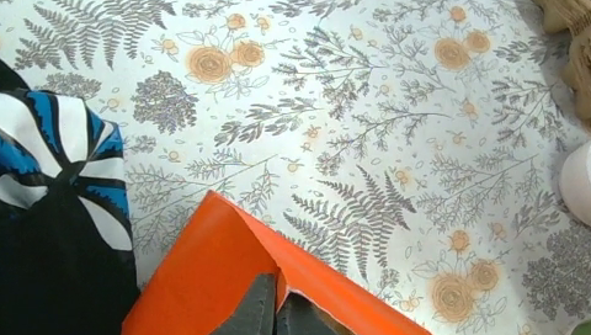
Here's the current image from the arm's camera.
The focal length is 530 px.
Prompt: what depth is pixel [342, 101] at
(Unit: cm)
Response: 53.1cm

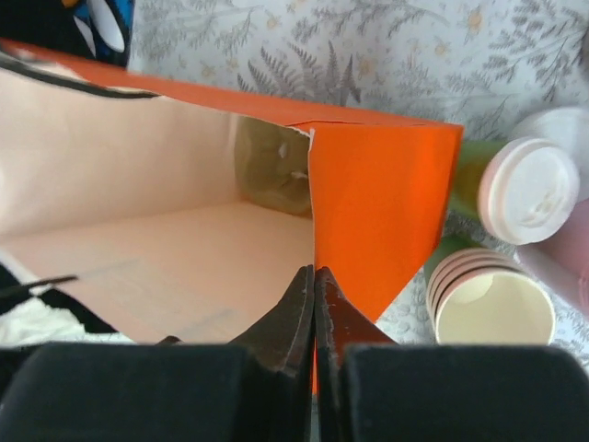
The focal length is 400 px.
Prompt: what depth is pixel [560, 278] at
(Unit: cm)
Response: 33.1cm

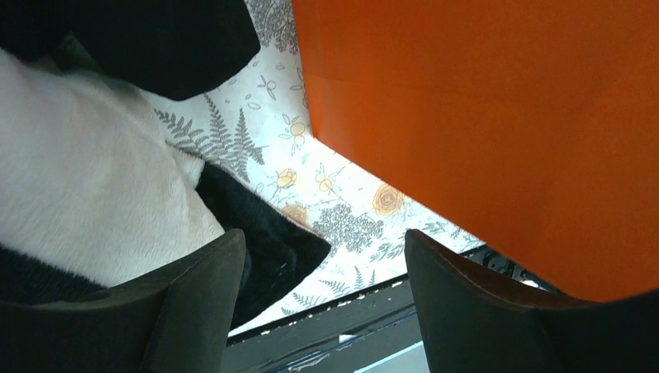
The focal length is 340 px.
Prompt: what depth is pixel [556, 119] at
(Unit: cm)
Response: 10.1cm

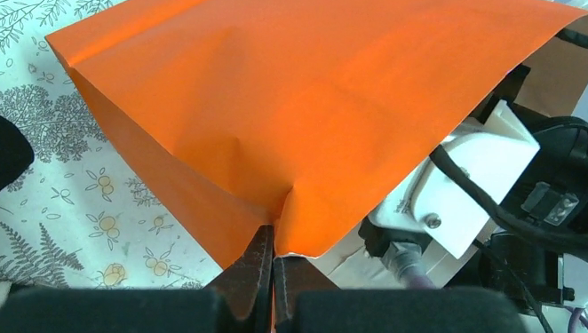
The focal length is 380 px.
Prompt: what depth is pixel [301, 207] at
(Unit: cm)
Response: 12.7cm

